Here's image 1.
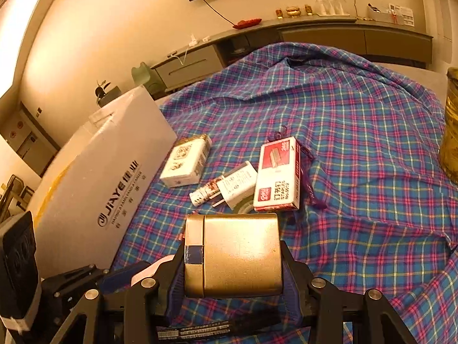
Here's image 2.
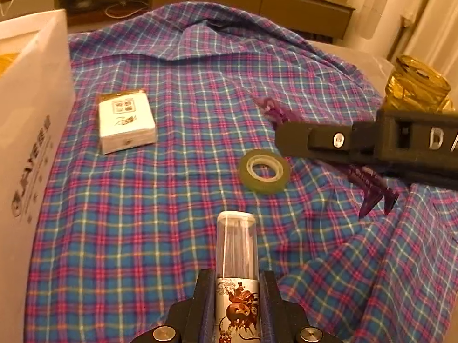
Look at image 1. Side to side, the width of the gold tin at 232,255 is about 5.0cm.
